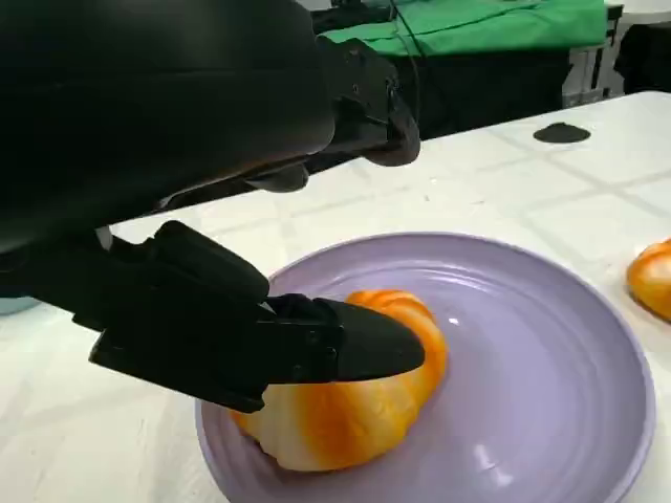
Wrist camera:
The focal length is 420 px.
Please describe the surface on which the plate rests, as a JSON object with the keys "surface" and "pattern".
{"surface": "white tabletop", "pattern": "faint grid lines"}

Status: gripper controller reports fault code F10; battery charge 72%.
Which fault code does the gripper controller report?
The gripper controller reports fault code F10.

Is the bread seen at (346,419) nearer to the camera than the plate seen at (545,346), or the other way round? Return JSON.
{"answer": "bread"}

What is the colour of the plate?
Light purple

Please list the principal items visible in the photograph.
Gripper, plate, bread rolls, table, green cloth

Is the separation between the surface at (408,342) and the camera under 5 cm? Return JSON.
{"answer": false}

